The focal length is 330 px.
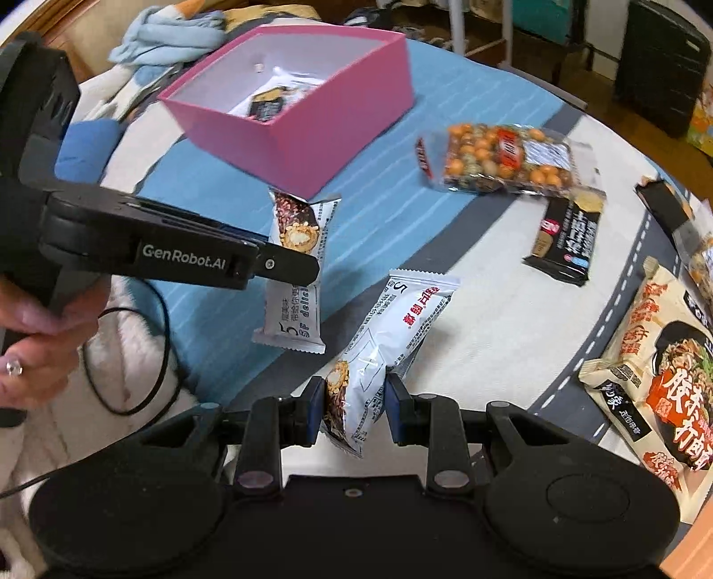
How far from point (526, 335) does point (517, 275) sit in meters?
0.054

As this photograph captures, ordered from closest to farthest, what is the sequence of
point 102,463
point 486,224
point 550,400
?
point 102,463 → point 550,400 → point 486,224

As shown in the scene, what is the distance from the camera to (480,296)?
0.822 feet

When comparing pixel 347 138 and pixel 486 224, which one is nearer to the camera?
pixel 486 224

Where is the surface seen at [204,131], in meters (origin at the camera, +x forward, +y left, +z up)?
(0.352, 0.191, 0.232)

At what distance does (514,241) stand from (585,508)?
0.264 m

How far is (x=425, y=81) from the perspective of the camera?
0.384 m

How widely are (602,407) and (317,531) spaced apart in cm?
23.2

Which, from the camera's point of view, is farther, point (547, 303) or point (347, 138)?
point (347, 138)

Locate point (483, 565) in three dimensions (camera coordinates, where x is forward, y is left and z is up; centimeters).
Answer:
(3.4, -1.9, -3.7)

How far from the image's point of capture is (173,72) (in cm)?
66.8

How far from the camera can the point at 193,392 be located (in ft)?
0.915

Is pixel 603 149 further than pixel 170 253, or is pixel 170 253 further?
pixel 603 149

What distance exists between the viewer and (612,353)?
174 millimetres

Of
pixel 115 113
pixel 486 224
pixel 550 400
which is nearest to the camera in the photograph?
pixel 550 400

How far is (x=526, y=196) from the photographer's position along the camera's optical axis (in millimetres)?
279

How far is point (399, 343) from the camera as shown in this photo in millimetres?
145

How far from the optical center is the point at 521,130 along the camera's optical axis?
28.5 centimetres

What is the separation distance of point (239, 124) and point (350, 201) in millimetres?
137

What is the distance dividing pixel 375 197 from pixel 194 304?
0.215 meters

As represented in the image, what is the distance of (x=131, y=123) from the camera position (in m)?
0.624

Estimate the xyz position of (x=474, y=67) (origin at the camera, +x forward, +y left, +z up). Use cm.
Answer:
(38.3, -18.8, 37.4)

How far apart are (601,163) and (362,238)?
30.0cm
